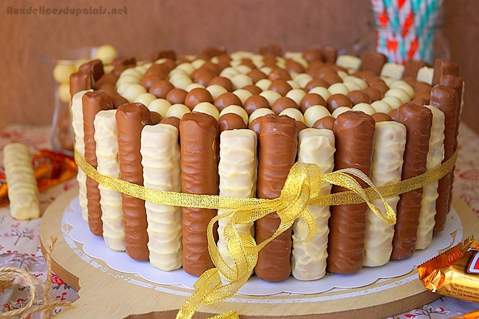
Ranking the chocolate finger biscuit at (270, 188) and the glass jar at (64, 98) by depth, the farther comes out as the glass jar.
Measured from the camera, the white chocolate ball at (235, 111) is sixty centimetres away.
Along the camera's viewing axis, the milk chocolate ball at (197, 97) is sixty-two centimetres out.
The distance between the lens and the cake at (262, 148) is fifty-five centimetres.
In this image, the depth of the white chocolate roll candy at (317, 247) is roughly fifty-seven centimetres.
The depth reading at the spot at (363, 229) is fifty-eight centimetres.
